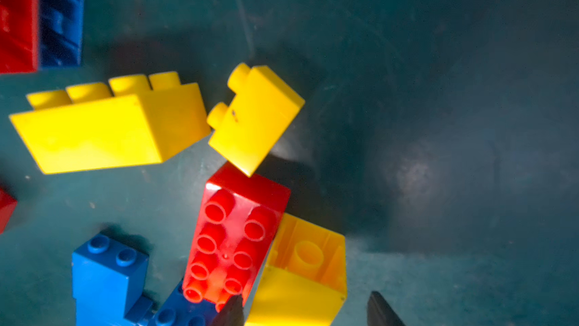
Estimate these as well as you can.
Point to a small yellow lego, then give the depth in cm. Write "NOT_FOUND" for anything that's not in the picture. (300, 288), 9cm
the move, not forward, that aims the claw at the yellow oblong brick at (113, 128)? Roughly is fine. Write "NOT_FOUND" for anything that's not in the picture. left 6cm, up 7cm
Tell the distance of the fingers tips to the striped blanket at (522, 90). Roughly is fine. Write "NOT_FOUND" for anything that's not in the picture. NOT_FOUND
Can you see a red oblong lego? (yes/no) yes
